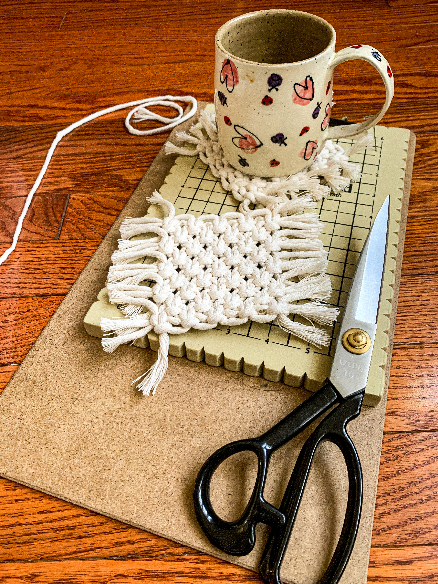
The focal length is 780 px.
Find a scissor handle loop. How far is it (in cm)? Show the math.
Pixel: (256, 503)
Edges: (211, 542), (327, 382)
Span in the image = sqrt((327 - 211)**2 + (542 - 382)**2) = 198 px
Real span ~ 11.6 cm
Distance from the camera = focal length * real span / span in the image = 780 * 11.6 / 198 = 45.7 cm
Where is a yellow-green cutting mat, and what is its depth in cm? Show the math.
Pixel: (340, 268)
Edges: (174, 355), (408, 140)
Span in the image = sqrt((408 - 174)**2 + (355 - 140)**2) = 318 px
Real span ~ 22.6 cm
Distance from the camera = focal length * real span / span in the image = 780 * 22.6 / 318 = 55.4 cm
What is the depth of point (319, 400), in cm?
47.0
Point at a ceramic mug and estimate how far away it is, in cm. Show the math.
Pixel: (282, 90)
Edges: (249, 173), (311, 15)
Span in the image = sqrt((311 - 249)**2 + (173 - 15)**2) = 170 px
Real span ~ 12.4 cm
Distance from the camera = focal length * real span / span in the image = 780 * 12.4 / 170 = 56.9 cm
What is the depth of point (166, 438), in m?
0.489
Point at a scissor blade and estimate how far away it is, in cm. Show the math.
Pixel: (362, 309)
Edges: (344, 396), (388, 195)
Span in the image = sqrt((388 - 344)**2 + (396 - 195)**2) = 206 px
Real span ~ 13.3 cm
Distance from the camera = focal length * real span / span in the image = 780 * 13.3 / 206 = 50.4 cm
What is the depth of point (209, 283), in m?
0.529
